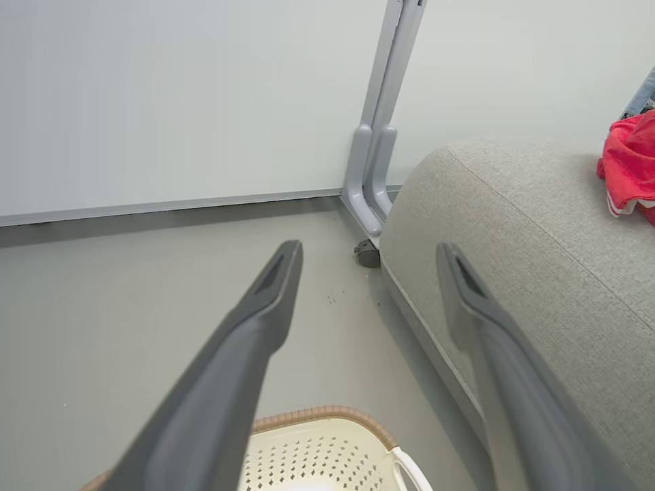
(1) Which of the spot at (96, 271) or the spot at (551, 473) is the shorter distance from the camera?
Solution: spot at (551, 473)
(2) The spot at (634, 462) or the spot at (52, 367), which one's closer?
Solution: spot at (634, 462)
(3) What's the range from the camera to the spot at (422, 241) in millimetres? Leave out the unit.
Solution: 455
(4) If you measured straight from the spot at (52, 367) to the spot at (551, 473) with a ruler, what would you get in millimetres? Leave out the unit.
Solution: 607
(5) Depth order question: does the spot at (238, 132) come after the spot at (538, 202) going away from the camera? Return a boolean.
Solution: True
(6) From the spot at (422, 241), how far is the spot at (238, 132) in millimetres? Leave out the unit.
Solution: 375
